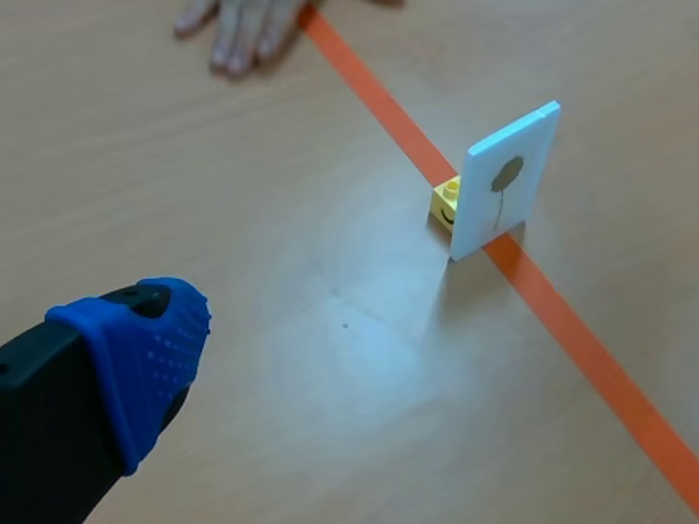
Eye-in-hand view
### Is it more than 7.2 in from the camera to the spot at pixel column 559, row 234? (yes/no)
yes

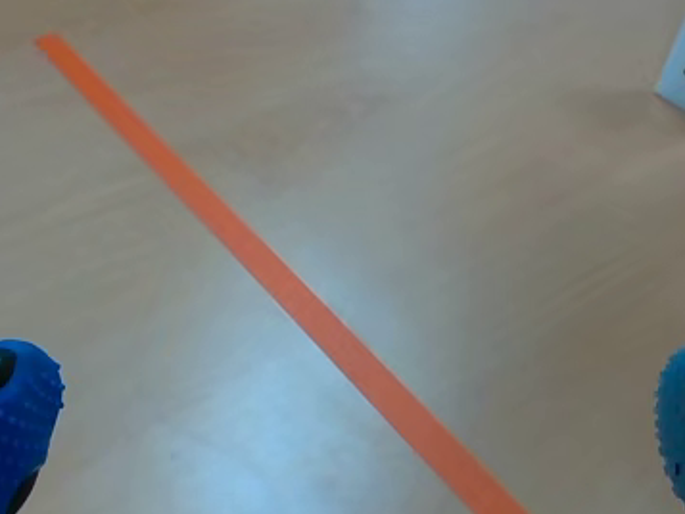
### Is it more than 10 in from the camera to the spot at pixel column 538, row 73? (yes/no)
yes

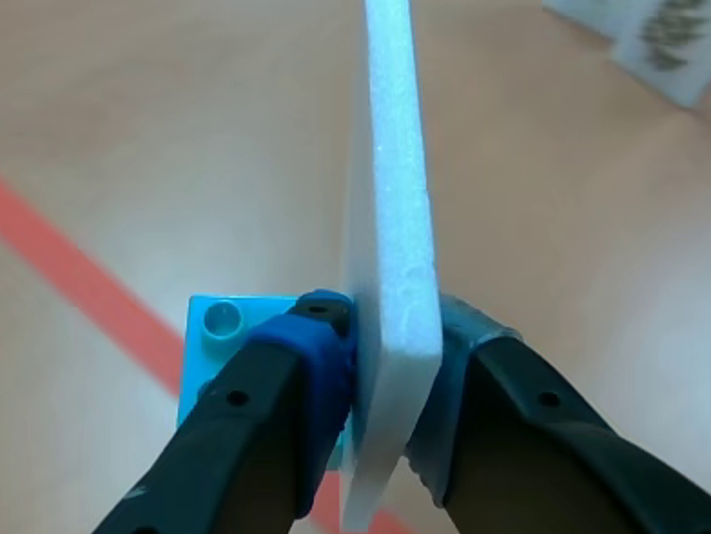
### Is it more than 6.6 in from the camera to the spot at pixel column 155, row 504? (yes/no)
no

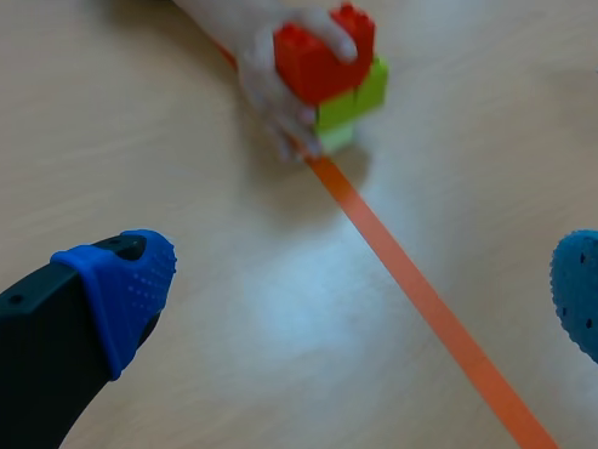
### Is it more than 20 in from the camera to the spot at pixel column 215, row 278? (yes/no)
no

